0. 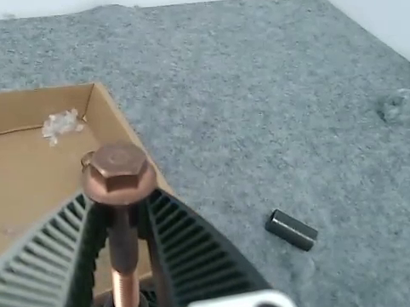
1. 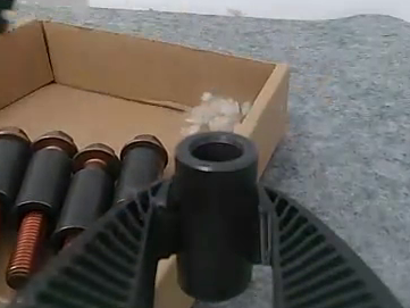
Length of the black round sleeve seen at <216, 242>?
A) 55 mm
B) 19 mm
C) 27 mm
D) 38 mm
D
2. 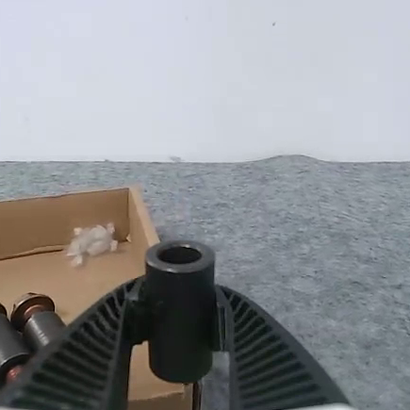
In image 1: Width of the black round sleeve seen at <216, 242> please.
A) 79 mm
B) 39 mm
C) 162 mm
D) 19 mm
D
